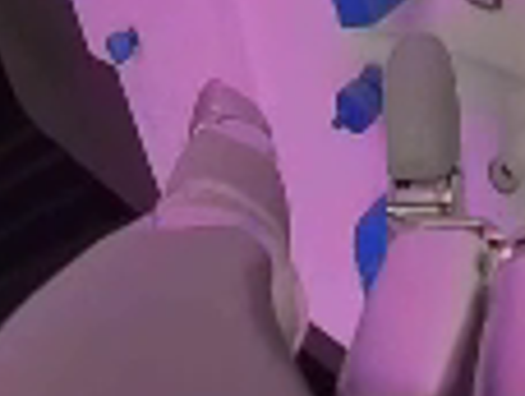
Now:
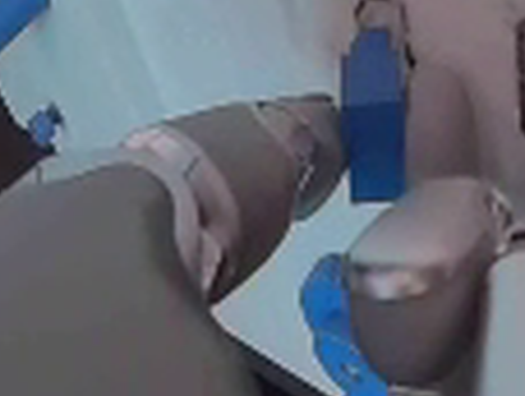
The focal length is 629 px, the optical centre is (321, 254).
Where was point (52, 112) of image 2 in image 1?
[131, 34]
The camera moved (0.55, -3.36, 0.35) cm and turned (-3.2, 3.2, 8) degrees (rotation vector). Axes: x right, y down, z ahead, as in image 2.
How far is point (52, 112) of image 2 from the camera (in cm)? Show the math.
Same point in image 1: (131, 34)
Lens distortion: too large to triangulate
Depth by eye ≈ 27.6 cm
